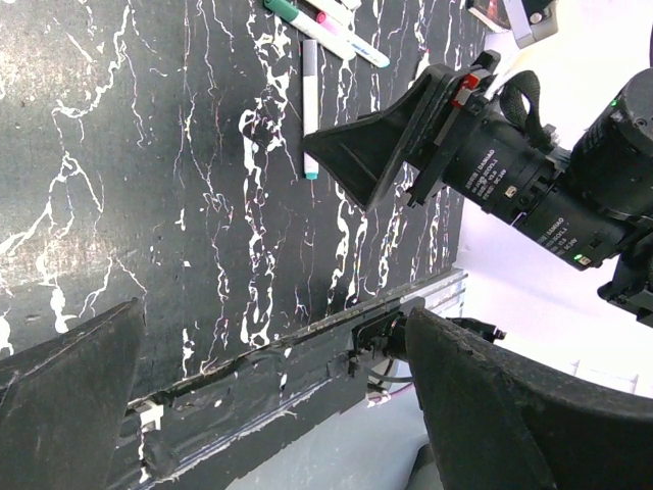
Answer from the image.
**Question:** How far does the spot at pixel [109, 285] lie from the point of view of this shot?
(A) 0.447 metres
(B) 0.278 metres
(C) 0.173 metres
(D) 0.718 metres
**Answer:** (B) 0.278 metres

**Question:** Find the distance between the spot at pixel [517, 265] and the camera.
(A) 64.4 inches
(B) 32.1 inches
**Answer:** (B) 32.1 inches

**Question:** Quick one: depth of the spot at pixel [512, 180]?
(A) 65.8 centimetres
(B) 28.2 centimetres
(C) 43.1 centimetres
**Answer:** (B) 28.2 centimetres

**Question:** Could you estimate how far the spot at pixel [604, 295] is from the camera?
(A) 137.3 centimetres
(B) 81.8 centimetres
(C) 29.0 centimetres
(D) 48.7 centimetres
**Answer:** (C) 29.0 centimetres

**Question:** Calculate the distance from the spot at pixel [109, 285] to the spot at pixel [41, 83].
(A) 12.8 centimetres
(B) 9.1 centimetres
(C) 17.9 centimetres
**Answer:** (A) 12.8 centimetres

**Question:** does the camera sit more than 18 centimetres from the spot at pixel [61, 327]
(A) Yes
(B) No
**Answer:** (A) Yes

